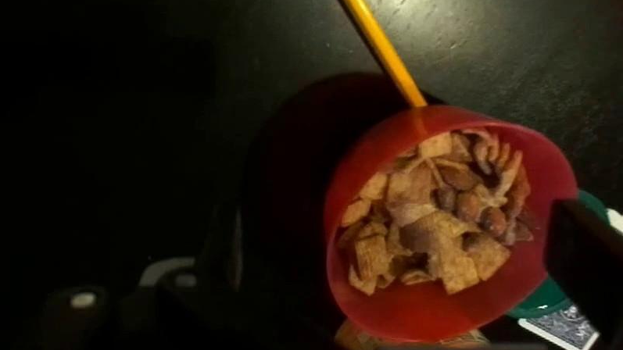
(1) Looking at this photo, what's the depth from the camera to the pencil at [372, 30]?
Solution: Around 25.3 cm
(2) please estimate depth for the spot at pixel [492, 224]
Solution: Around 27.7 cm
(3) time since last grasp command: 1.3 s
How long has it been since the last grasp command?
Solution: It's been 1.3 s since the last grasp command.
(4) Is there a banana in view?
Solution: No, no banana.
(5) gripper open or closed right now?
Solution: It looks open, with the red cup between its dark fingers.
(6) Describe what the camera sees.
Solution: A red cup of snack mix with cereal squares and nuts sits over a dark surface, with a yellow stick-like object behind it and a green item and a patterned card at the lower right.
